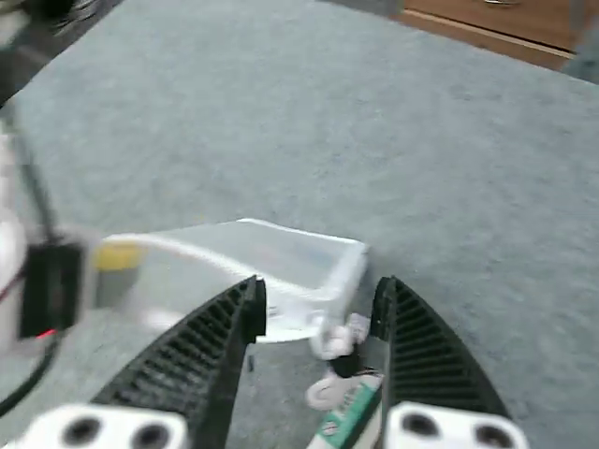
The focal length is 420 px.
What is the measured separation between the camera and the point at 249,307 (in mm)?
120

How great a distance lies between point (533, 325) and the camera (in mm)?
321

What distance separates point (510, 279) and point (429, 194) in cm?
9.7

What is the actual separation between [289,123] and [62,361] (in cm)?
31.1

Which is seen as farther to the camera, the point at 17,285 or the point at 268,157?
the point at 268,157

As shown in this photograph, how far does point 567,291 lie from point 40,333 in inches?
13.68

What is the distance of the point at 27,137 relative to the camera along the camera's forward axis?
51.7cm

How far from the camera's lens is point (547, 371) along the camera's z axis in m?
0.31

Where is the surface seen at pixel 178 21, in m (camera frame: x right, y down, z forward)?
(-0.151, -0.260, 0.557)

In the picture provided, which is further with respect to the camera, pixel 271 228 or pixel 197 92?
pixel 197 92

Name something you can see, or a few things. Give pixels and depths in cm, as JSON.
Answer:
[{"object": "glue stick", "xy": [350, 412], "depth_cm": 30.8}]

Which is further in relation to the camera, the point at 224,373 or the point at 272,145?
the point at 272,145

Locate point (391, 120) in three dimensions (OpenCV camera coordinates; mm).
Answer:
(98, -100, 426)

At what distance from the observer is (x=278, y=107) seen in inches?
18.18

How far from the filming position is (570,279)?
1.083ft

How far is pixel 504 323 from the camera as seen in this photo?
12.83 inches

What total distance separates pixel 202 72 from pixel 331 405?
1.281 ft

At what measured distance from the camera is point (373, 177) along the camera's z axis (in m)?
0.40
